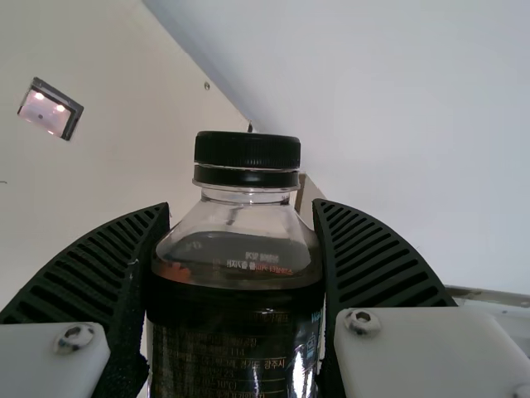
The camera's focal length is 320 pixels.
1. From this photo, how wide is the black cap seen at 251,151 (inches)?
0.6 in
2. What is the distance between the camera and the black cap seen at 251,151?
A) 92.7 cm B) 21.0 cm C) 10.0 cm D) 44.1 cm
C
